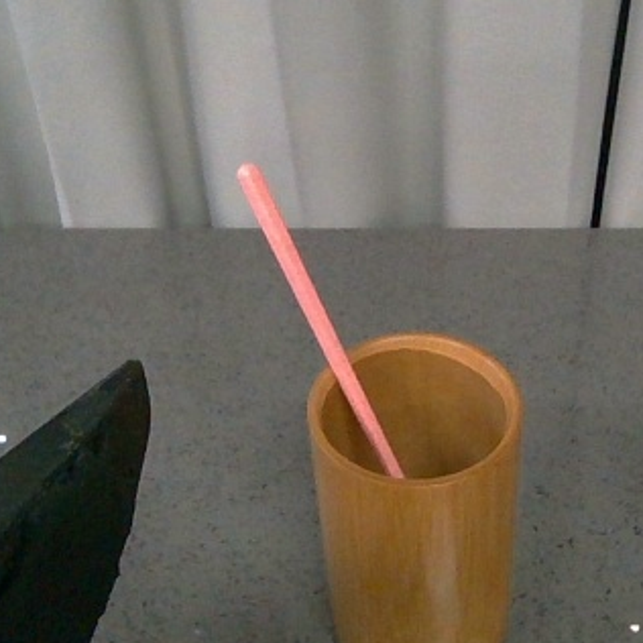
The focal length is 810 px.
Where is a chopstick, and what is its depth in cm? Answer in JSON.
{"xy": [320, 334], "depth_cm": 31.9}
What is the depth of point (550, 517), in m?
0.418
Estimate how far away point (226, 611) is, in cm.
37.6
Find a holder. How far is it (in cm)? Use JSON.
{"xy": [418, 570], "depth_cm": 29.7}
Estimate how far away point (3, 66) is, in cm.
65.7
